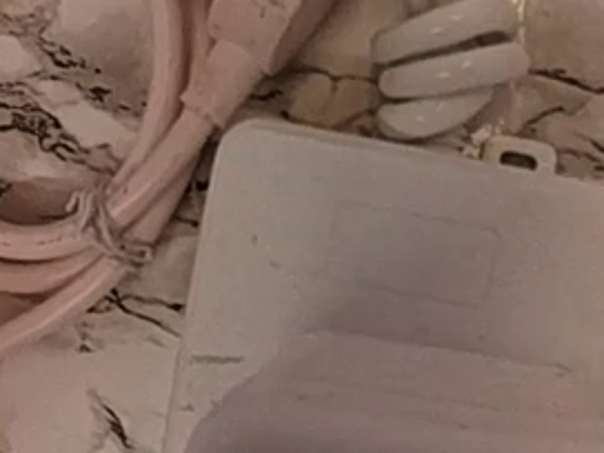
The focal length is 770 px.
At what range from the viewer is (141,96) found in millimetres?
174

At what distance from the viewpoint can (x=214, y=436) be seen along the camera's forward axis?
7.5 centimetres

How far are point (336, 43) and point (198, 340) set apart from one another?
7.2cm

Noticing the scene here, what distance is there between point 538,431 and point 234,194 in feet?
0.255

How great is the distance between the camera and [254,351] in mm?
137

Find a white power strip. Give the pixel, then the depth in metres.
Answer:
[400,249], 0.133 metres

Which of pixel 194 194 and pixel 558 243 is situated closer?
pixel 558 243

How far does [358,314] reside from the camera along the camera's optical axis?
134 millimetres

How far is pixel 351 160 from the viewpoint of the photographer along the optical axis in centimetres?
13.4

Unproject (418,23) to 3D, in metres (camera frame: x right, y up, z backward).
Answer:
(0.022, 0.039, -0.141)

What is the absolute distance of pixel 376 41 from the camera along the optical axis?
0.485 feet

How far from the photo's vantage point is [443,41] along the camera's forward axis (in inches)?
5.48

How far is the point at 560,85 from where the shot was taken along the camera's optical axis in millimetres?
157

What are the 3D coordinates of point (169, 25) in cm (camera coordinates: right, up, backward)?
(-2.8, 4.1, -15.4)

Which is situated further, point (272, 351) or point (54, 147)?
point (54, 147)

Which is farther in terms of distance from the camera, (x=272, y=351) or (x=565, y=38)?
(x=565, y=38)

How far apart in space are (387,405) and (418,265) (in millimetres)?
54

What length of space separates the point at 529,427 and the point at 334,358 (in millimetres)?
37
